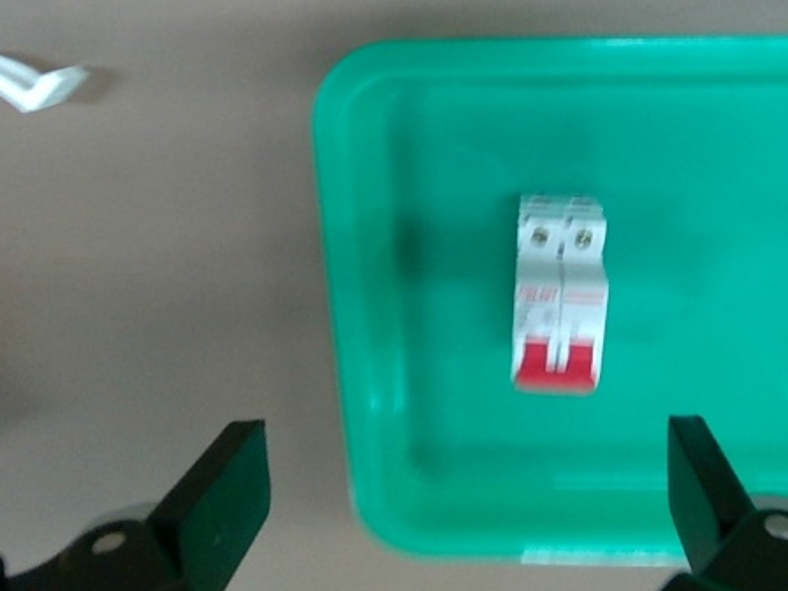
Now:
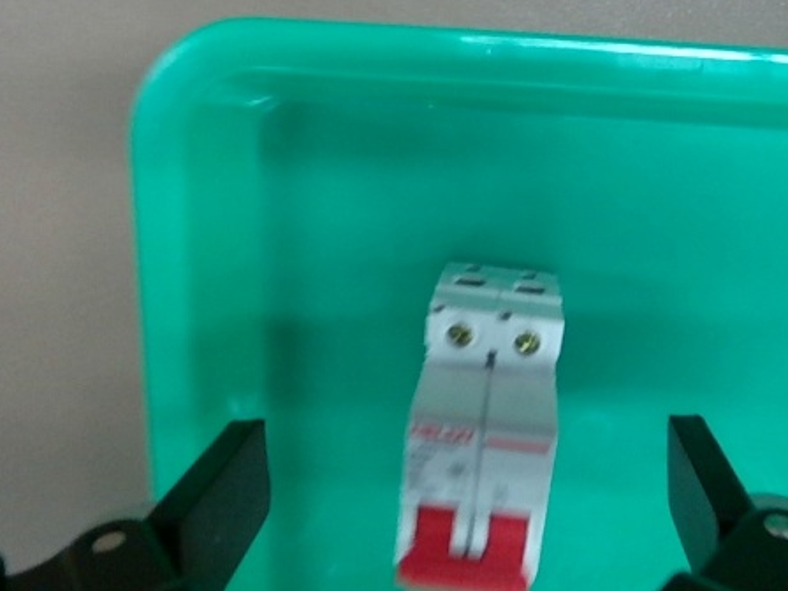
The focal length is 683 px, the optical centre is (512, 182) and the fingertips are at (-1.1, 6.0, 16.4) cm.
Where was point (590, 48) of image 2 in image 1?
[618, 45]
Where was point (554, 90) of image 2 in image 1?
[590, 72]
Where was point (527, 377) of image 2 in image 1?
[585, 258]
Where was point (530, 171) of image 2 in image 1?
[576, 124]
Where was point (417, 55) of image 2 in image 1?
[498, 58]
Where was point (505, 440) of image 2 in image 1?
[575, 297]
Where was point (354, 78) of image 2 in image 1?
[455, 74]
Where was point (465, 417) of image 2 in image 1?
[550, 284]
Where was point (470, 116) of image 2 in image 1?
[530, 91]
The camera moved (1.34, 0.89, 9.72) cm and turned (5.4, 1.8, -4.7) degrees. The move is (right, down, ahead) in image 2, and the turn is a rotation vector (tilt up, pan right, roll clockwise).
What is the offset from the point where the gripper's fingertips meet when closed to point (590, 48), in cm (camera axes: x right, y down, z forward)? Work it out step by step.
Match in image 1: (618, 45)
Lens distortion: small
Corrected for the turn = (618, 45) rotated by (-5.4, -1.8, 4.7) degrees = (603, 119)
Disparity in y = 119 - 48 = 71 px
Pixels from centre = 119 - 182 = -63 px
Depth = (focal length * move down - pixels from centre * move ahead) / disparity = (683 * 0.89 - (-63) * 9.72) / 71 = (607.87 - (-612.36)) / 71 = 1220.23 / 71 = 17.2 cm
Right of the camera = (x - centre x) * depth / focal length = (590 - 512) * 17.2 / 683 = 2.0 cm
Down from the camera = (y - centre y) * depth / focal length = (48 - 182) * 17.2 / 683 = -3.4 cm
From the fingertips = (right, down, depth) - fingertips = (2.0, -3.4, 17.2) - (-1.1, 6.0, 16.4) = (3.1, -9.4, 0.8) cm
Would the fingertips close on that exact spot? no
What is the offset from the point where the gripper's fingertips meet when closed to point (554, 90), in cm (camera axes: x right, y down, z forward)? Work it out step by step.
Match in image 1: (590, 72)
Lens distortion: small
Corrected for the turn = (590, 72) rotated by (-5.4, -1.8, 4.7) degrees = (574, 143)
Disparity in y = 143 - 90 = 53 px
Pixels from centre = 143 - 182 = -39 px
Depth = (focal length * move down - pixels from centre * move ahead) / disparity = (683 * 0.89 - (-39) * 9.72) / 53 = (607.87 - (-379.08)) / 53 = 986.95 / 53 = 18.6 cm
Right of the camera = (x - centre x) * depth / focal length = (554 - 512) * 18.6 / 683 = 1.1 cm
Down from the camera = (y - centre y) * depth / focal length = (90 - 182) * 18.6 / 683 = -2.5 cm
From the fingertips = (right, down, depth) - fingertips = (1.1, -2.5, 18.6) - (-1.1, 6.0, 16.4) = (2.2, -8.5, 2.2) cm
Would the fingertips close on that exact spot? no
